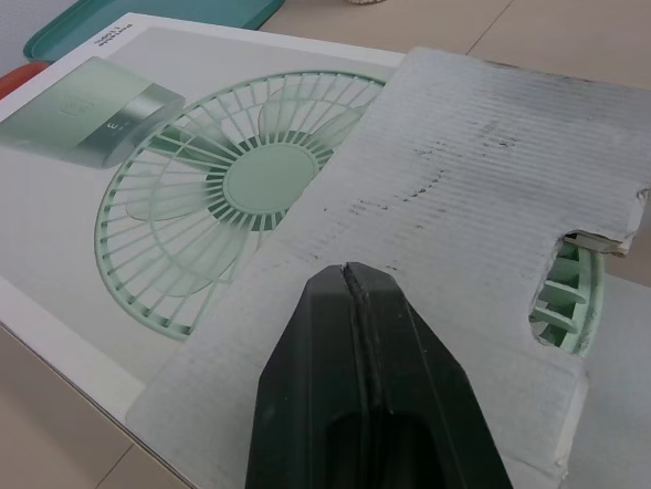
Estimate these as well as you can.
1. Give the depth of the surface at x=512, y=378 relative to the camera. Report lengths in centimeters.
It's about 8.3 cm away.
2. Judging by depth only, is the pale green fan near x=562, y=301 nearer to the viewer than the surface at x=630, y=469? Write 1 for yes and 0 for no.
1
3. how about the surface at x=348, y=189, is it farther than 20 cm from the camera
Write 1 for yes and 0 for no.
0
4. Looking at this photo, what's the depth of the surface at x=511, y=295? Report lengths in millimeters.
It's roughly 93 mm from the lens.
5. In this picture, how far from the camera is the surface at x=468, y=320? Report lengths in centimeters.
The camera is 9.1 cm from the surface at x=468, y=320.
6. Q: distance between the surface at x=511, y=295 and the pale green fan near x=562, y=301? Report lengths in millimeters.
Somewhere around 12 mm.
